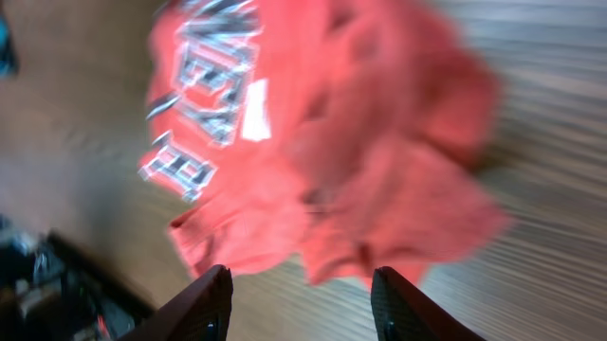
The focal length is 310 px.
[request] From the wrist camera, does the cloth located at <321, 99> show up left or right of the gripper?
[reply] The cloth located at <321, 99>? right.
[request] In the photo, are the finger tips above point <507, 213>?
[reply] No.
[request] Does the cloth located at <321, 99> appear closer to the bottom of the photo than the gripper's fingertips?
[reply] No.
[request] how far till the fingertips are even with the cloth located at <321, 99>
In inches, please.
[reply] 3.9 inches or so.
